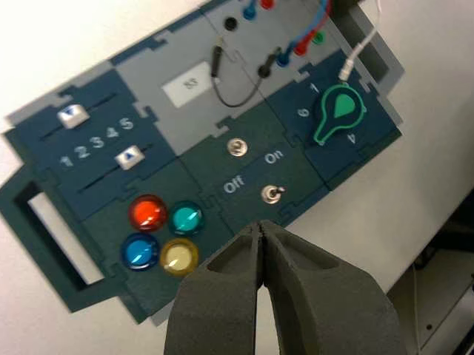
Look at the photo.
Hey, how wide's the red button @ (147,208)? (Unit: centimeters) Roughly is fine. Write numbers in words. three centimetres
Checking: how far is the top switch from my camera right now? (Unit: centimeters) Roughly is fine. Write numbers in words. twenty-seven centimetres
I need the actual distance from the red button @ (147,208) to the top switch @ (72,115), not the on-screen one. (Unit: centimeters) Roughly is fine. Write numbers in words. ten centimetres
